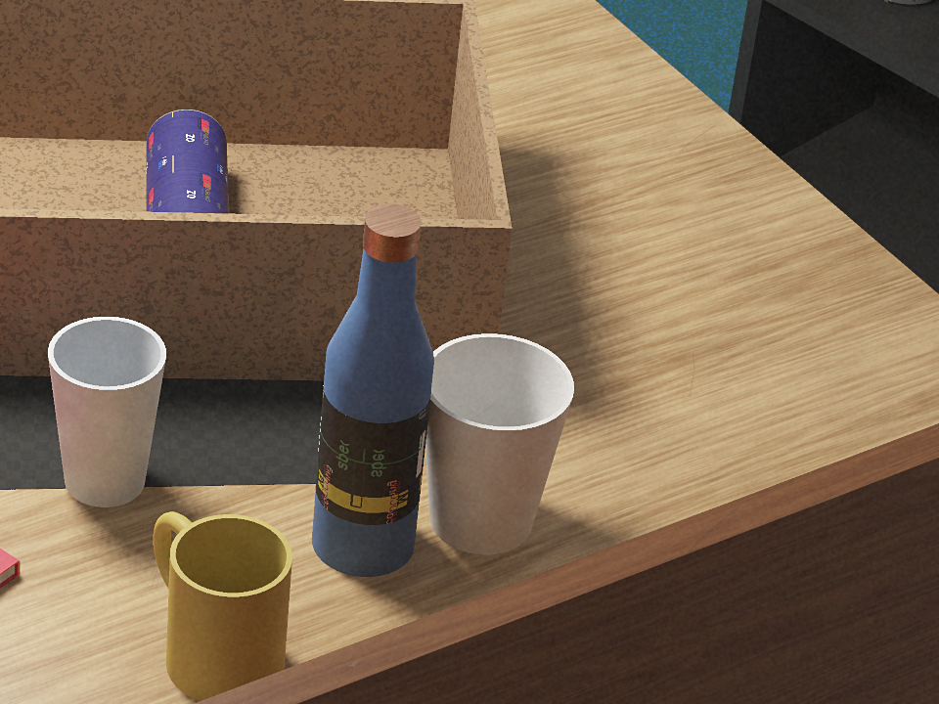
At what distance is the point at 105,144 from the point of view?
1.996 m

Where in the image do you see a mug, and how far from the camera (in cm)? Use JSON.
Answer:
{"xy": [219, 623], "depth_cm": 155.8}

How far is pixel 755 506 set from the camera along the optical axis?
1.361 metres

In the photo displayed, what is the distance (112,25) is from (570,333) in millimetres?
368

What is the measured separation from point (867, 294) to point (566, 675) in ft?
2.217

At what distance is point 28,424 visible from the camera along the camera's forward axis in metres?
1.764

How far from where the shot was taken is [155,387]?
1.668 metres

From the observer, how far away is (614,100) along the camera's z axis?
2.102 meters

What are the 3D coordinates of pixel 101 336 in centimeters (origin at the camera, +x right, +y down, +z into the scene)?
(-21.3, -0.9, 170.0)

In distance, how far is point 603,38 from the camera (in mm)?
2166

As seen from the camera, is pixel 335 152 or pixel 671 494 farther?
pixel 335 152

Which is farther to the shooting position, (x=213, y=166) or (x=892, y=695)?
(x=213, y=166)

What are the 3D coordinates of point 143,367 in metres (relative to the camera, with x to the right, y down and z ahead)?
(-0.189, 0.009, 1.703)

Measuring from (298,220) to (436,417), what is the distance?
0.560 feet

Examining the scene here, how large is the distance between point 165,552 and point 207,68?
454 mm

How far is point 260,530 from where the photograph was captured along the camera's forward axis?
159.5 cm

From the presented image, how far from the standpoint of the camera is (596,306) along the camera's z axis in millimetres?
1908

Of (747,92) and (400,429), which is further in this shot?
(747,92)
